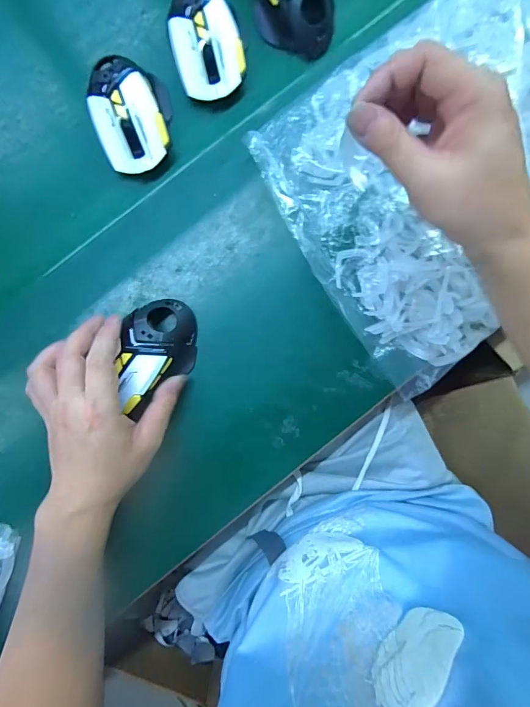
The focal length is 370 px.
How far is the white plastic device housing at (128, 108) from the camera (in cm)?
34.8
